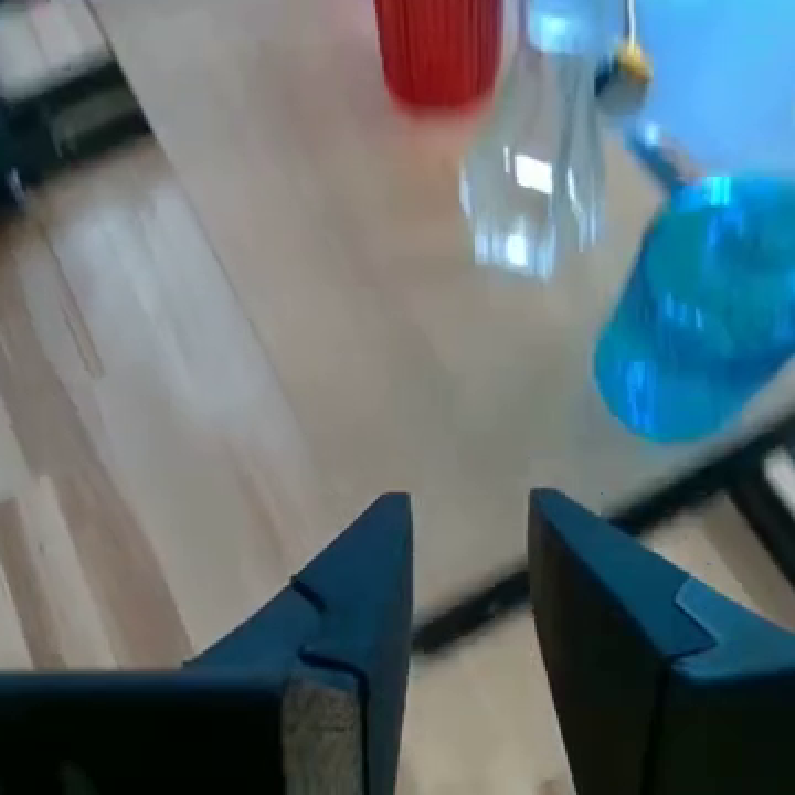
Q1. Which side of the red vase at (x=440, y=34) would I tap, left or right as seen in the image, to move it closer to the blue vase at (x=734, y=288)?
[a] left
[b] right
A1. [a] left

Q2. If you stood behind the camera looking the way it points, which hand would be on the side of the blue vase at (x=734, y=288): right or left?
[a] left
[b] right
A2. [b] right

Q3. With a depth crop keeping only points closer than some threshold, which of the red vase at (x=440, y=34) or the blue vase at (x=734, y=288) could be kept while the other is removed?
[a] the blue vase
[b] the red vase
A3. [a] the blue vase

